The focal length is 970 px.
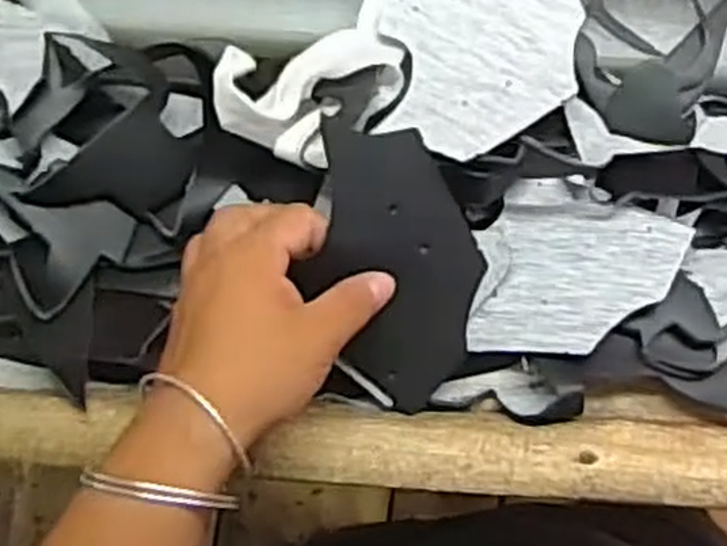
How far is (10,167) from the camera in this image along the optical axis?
0.511m

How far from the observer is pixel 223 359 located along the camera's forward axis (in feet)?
1.317

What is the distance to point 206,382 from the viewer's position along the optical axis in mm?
395

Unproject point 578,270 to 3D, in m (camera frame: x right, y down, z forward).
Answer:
(0.107, -0.001, 0.474)

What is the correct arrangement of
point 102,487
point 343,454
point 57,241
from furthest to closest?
point 57,241 > point 343,454 > point 102,487

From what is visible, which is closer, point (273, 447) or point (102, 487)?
point (102, 487)

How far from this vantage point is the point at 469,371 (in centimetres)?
47.7

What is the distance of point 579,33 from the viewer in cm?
50.0

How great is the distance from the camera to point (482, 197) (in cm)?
47.8

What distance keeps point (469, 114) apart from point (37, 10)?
231 millimetres

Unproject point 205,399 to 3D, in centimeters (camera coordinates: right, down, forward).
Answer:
(-6.3, 5.1, 39.1)

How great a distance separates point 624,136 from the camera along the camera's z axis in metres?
0.489

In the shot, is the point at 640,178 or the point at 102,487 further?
the point at 640,178

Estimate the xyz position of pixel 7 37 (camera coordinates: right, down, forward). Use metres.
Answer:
(-0.177, -0.117, 0.509)

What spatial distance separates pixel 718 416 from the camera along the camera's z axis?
0.469m

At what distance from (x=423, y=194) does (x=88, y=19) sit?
20.7 centimetres

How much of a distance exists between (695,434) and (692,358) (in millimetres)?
39

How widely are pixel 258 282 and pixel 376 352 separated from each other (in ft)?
0.278

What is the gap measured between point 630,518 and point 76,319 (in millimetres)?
389

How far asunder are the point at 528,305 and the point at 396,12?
0.545 feet

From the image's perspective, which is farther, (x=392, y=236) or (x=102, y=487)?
(x=392, y=236)

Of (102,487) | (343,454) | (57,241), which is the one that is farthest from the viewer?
(57,241)

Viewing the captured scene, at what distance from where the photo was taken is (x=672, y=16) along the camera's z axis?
501 millimetres
